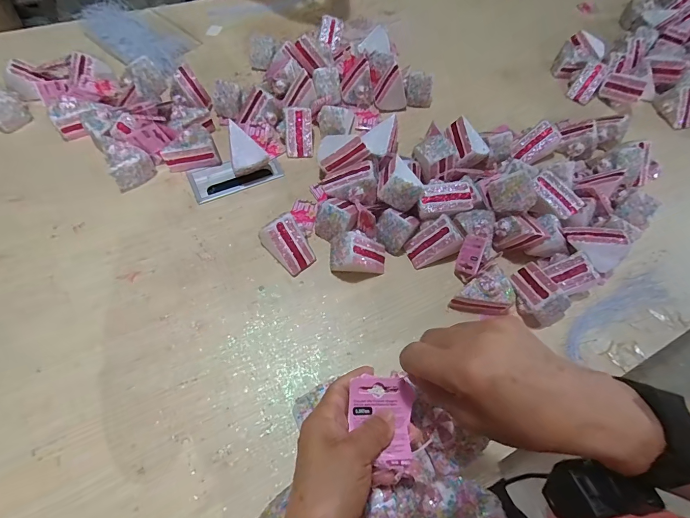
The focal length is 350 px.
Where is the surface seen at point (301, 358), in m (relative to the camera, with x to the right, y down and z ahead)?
(-0.064, 0.146, 0.524)

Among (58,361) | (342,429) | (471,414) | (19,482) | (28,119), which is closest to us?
(471,414)

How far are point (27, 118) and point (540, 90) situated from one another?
1187 millimetres

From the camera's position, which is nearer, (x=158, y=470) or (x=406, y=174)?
(x=158, y=470)

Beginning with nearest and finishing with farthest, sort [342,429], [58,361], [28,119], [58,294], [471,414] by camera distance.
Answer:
[471,414] → [342,429] → [58,361] → [58,294] → [28,119]

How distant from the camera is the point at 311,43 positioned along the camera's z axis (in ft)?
2.516

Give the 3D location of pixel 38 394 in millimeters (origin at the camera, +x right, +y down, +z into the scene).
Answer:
(-405, 179, 484)

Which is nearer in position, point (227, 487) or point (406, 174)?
point (227, 487)

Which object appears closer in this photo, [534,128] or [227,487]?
[227,487]

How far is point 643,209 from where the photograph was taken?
668 mm

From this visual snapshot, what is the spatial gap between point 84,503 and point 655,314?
0.902 meters

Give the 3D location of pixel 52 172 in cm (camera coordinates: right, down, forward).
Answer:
(-54.5, -16.1, 67.3)

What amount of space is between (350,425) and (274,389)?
25.0 cm

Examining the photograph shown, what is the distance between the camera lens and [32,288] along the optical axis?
0.561m

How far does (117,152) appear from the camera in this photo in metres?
0.621

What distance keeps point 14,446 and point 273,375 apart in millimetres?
322

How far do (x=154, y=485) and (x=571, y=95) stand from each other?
3.894 ft

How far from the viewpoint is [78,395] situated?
0.488 m

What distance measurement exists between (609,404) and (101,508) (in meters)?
0.550

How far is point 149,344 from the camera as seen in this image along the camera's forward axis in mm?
522

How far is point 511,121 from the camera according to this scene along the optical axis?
2.689 ft

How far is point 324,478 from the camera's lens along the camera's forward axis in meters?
0.228

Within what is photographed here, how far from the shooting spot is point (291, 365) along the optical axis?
1.696 feet
